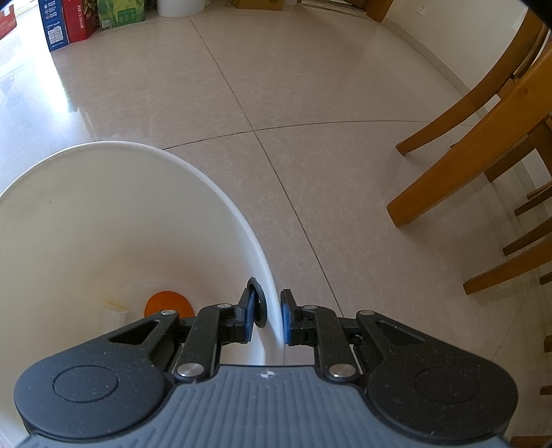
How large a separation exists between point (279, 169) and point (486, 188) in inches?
34.33

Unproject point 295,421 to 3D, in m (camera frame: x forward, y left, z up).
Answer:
(0.042, -0.005, -0.037)

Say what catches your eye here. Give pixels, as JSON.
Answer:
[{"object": "pale cup-like scrap", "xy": [114, 310]}]

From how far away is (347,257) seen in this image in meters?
0.452

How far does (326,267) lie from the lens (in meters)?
0.434

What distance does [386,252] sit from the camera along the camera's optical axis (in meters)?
0.479

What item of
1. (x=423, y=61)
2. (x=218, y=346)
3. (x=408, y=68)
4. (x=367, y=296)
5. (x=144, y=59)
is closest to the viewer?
(x=218, y=346)

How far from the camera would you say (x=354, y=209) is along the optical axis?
496 mm

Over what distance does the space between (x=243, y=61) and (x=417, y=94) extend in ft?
2.444

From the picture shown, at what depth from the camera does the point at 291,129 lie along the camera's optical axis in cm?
54.4

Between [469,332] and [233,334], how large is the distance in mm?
657

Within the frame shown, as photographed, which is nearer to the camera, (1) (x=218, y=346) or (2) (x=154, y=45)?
(1) (x=218, y=346)

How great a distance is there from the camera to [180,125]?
480mm

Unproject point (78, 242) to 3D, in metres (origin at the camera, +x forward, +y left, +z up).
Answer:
(0.171, 0.165, -0.003)

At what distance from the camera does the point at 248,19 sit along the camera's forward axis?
781mm

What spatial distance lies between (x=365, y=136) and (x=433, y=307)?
1.485 ft

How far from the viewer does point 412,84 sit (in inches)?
34.10

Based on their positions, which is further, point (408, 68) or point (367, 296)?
point (408, 68)
